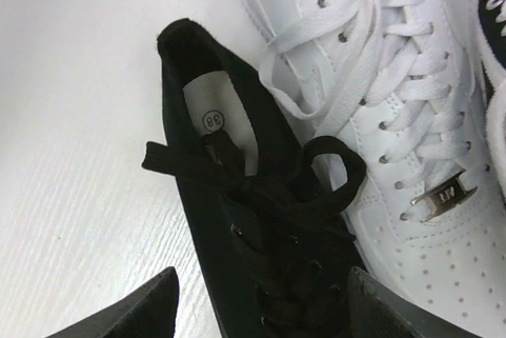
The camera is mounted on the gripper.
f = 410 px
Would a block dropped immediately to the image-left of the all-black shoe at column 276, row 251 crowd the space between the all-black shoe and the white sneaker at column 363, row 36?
no
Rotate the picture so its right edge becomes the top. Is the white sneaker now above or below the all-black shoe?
above
